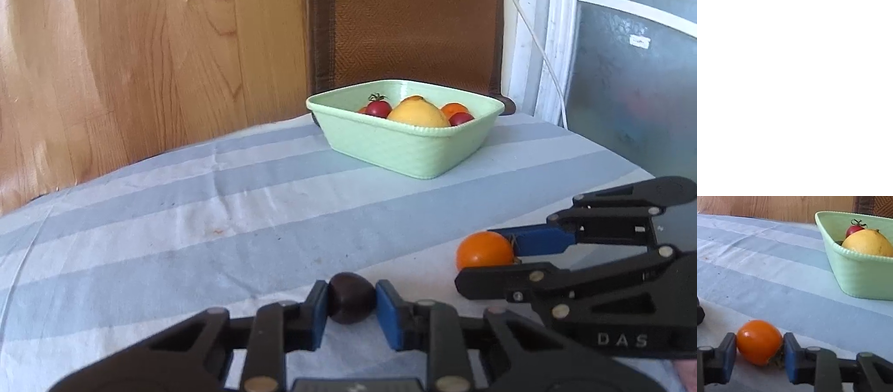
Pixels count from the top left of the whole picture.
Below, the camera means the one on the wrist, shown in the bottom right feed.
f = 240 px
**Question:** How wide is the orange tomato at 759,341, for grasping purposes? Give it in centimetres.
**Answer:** Approximately 2.6 centimetres

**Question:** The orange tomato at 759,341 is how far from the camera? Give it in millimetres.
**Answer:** Approximately 133 millimetres

